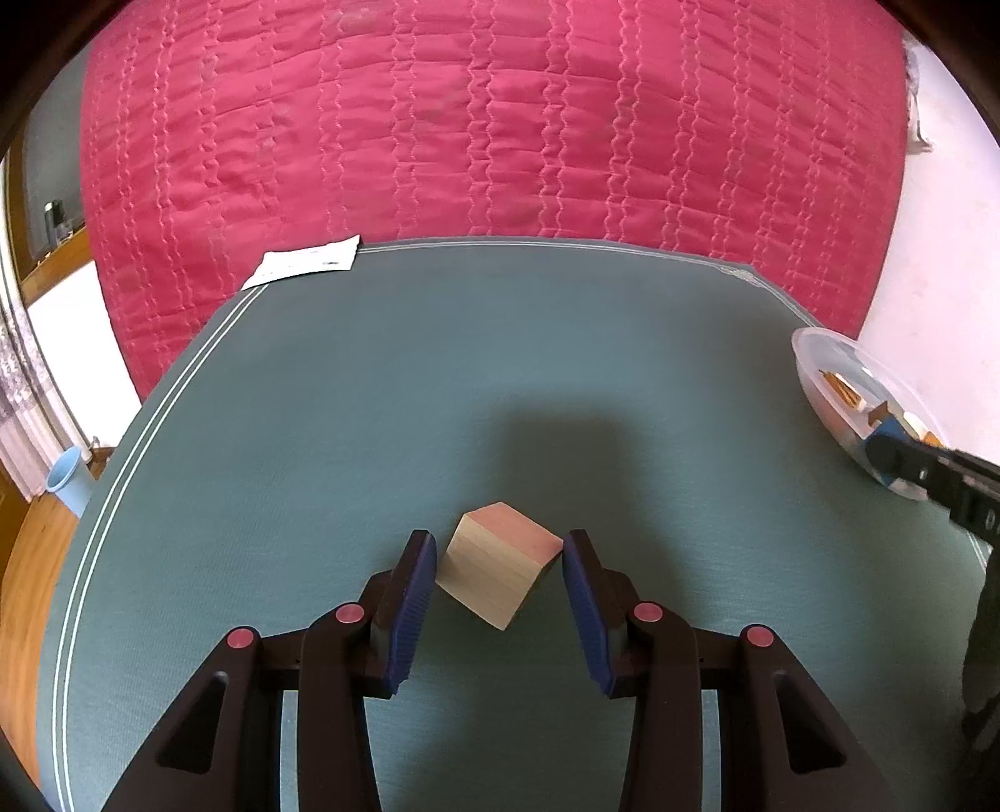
In reality, the pale wooden cube is 0.030 meters wide.
A string stretched from the teal table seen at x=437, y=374 to the white paper slip seen at x=307, y=263 would measure 0.305 meters.
When the pink quilted bed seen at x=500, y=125 and the teal table are compared by camera distance, the farther is the pink quilted bed.
